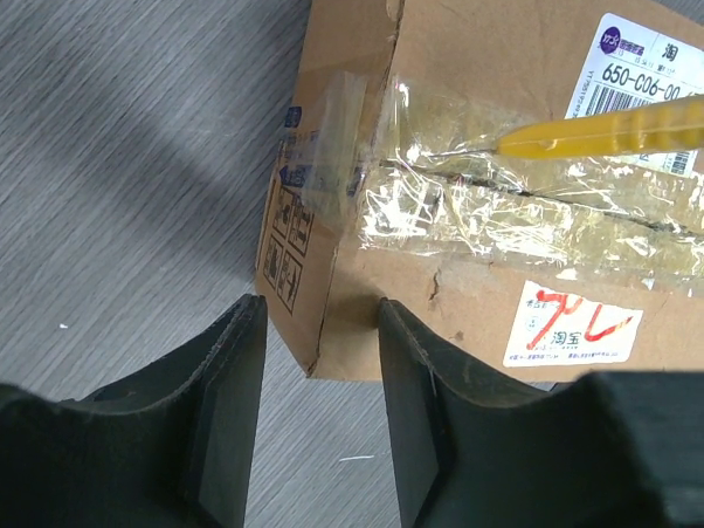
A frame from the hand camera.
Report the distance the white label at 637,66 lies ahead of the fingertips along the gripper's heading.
Roughly 0.072 metres
